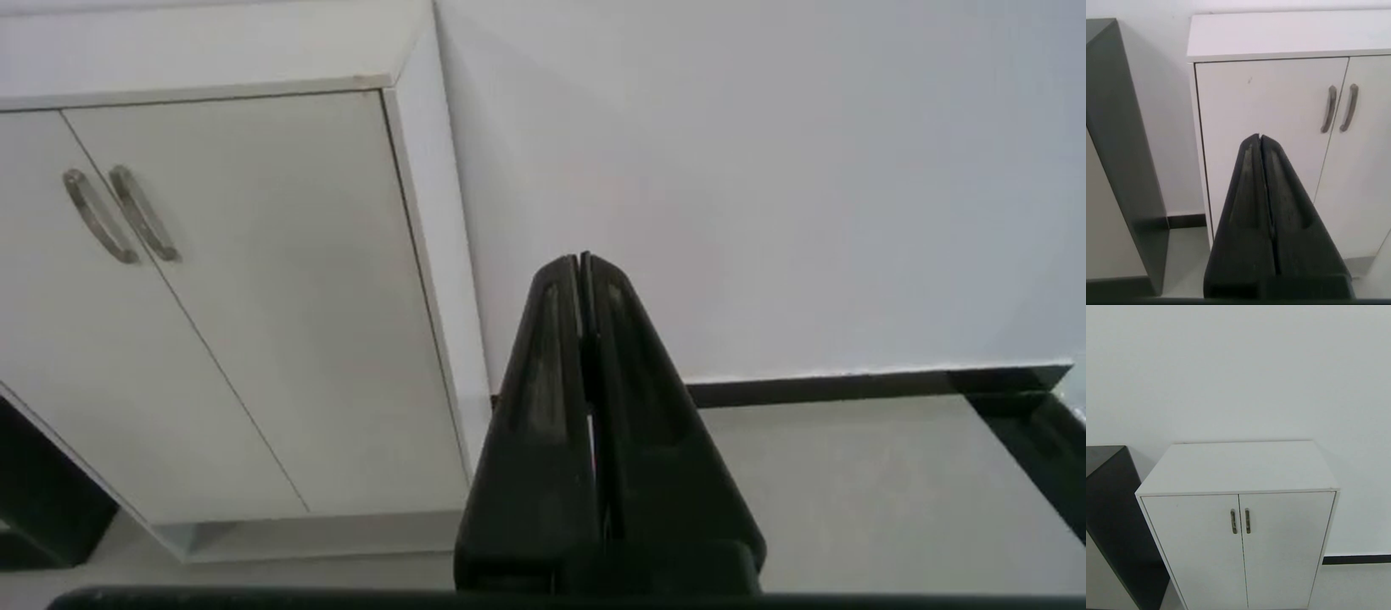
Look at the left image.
Measured from the camera, the spot at pixel (x=436, y=35) is 672 millimetres away.
The photo places the spot at pixel (x=71, y=565) at a depth of 941 millimetres.
Measured point to point, the spot at pixel (x=436, y=35) and the spot at pixel (x=71, y=565) are 1049 millimetres apart.
